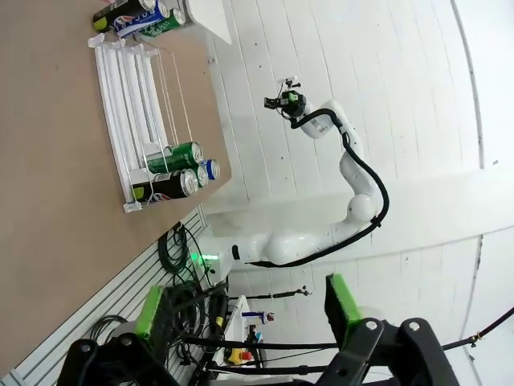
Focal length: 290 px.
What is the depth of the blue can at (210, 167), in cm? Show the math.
True span ≈ 5.1 cm
Endpoints: (206, 160), (217, 177)
Span in the image = √((217 − 206)² + (177 − 160)²) = 20 px
Distance = focal length × true span ÷ span in the image = 290 × 5.1 ÷ 20 = 74.0 cm
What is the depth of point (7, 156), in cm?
30.4
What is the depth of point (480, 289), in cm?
223.3
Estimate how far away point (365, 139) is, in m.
1.967
